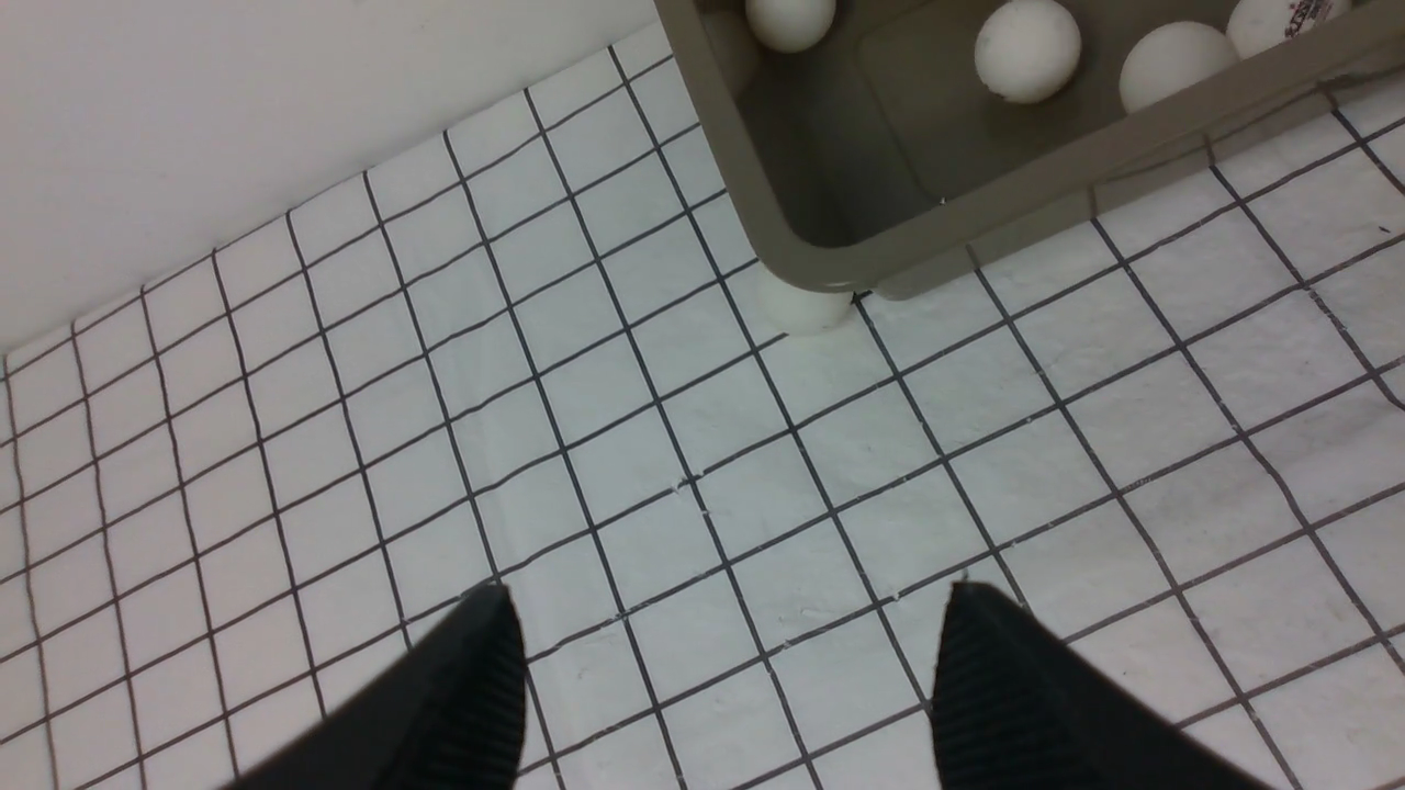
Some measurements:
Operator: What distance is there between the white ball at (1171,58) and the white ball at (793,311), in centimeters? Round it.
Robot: 17 centimetres.
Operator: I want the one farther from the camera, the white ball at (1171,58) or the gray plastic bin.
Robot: The gray plastic bin.
